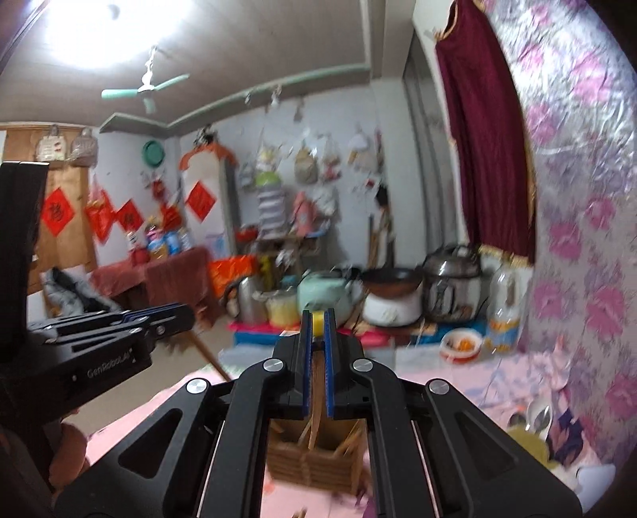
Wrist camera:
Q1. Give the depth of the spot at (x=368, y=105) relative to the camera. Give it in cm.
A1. about 209.6 cm

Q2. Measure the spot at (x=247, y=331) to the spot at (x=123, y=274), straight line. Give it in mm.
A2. about 1181 mm

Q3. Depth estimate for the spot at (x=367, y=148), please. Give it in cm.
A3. about 220.2 cm

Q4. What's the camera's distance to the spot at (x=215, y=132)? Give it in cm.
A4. about 251.8 cm

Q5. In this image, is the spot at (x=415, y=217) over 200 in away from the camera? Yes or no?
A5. no

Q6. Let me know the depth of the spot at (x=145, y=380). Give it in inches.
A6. about 48.7 in

